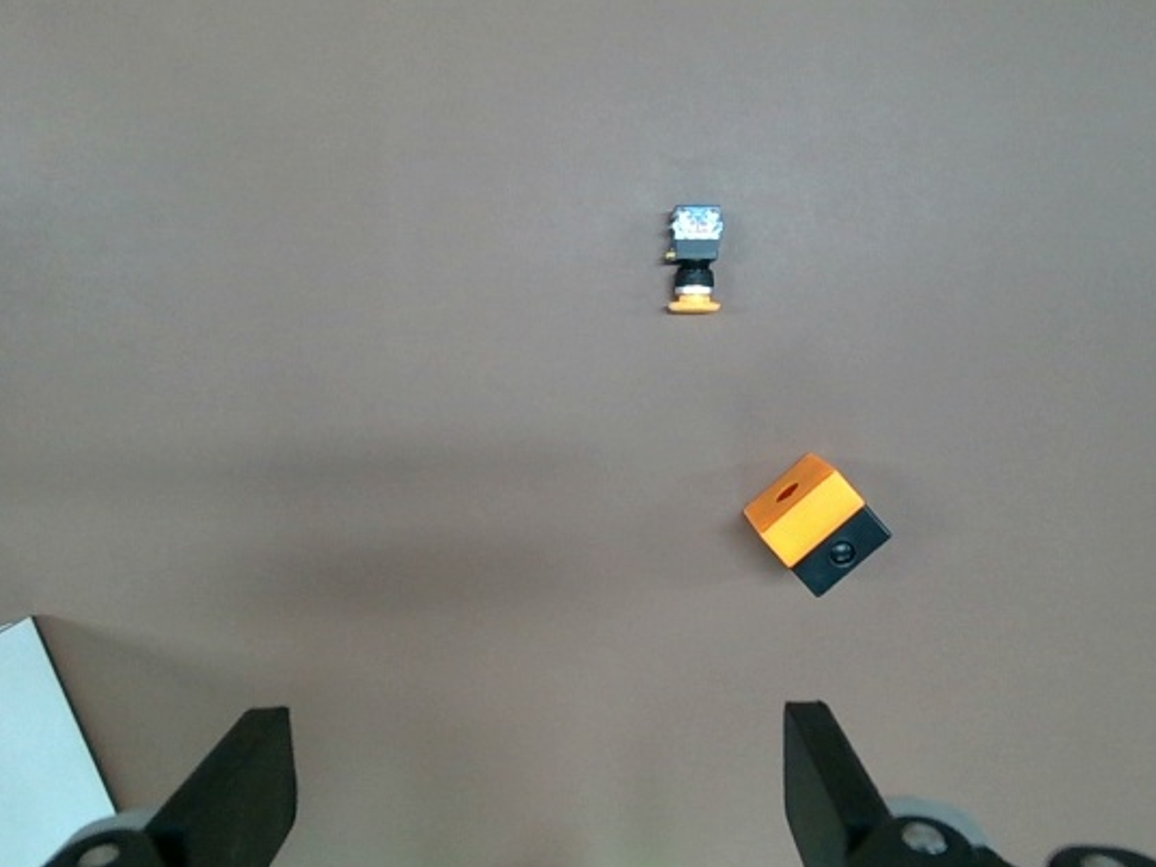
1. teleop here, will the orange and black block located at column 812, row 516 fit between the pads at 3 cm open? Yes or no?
No
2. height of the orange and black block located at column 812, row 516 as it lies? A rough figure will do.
8 cm
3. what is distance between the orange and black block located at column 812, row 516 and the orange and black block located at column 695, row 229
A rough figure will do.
22 cm
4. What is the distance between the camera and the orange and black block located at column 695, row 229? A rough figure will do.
61 cm
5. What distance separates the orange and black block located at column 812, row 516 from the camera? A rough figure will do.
59 cm
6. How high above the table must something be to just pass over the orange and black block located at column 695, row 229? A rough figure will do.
3 cm
